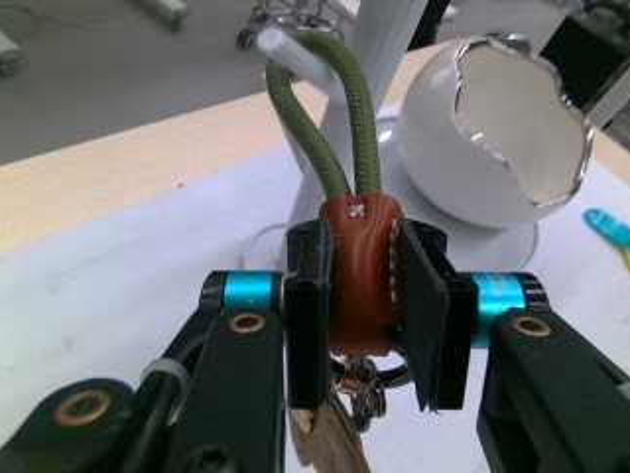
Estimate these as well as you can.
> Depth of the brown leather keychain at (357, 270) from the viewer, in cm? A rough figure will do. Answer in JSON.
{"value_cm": 9}
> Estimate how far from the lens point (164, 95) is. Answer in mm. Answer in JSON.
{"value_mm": 1308}
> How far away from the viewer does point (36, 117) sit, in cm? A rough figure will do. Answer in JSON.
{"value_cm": 112}
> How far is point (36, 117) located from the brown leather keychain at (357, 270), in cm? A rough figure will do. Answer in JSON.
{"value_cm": 131}
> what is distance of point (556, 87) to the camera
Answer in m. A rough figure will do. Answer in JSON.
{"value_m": 0.31}
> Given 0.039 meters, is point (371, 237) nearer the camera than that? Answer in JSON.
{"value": false}
